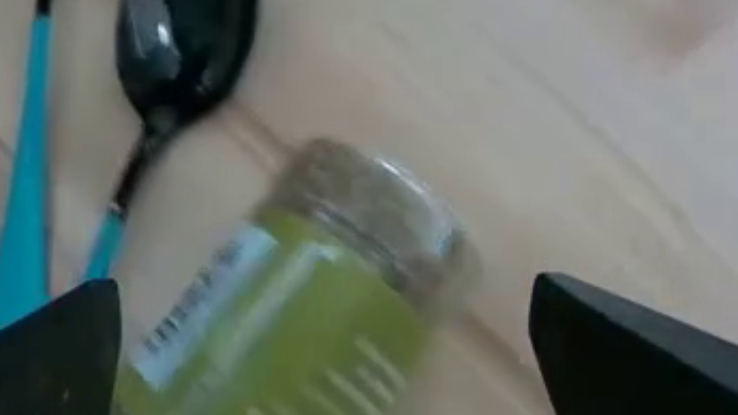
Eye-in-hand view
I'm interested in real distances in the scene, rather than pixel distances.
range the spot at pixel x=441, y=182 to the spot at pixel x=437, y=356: 4 centimeters
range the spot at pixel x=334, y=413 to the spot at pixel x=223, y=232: 7 centimeters
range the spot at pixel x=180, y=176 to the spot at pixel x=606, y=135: 11 centimeters
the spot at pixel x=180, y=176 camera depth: 18 centimeters
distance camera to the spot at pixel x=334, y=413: 12 centimeters
